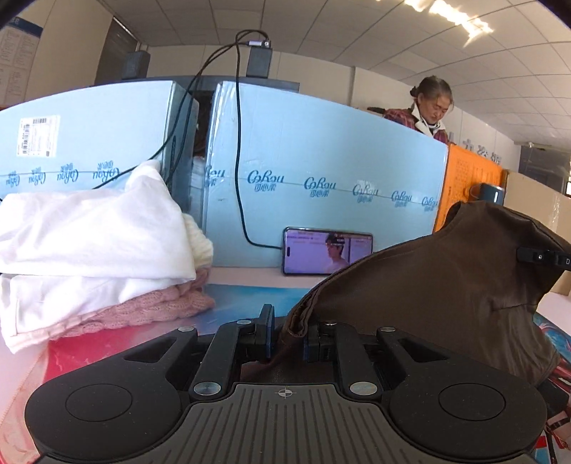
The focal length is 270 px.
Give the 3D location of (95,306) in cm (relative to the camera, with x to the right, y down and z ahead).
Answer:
(-15.1, 4.8, 16.6)

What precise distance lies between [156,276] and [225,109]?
0.24 metres

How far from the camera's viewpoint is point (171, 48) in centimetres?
301.1

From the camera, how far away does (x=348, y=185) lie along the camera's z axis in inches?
16.45

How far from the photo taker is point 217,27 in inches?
99.91

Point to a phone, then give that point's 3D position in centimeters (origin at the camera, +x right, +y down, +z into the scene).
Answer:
[326, 250], at (6.3, 0.7, 42.3)

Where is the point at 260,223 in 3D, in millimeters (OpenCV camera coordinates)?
(-39, -34, 394)

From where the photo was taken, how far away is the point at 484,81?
2.37 metres

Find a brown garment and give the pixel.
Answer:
[439, 282]

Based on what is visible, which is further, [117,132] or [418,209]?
[418,209]

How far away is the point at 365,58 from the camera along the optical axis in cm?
305.2

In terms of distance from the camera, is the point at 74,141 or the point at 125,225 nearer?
the point at 125,225

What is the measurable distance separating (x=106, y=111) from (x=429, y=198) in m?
0.61

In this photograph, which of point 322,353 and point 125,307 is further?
point 125,307

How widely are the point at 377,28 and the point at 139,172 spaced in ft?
10.58

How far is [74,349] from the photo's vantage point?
0.17 metres

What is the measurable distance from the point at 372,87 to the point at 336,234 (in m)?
4.24

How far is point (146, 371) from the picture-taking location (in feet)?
0.20

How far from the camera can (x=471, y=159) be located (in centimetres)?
48.4
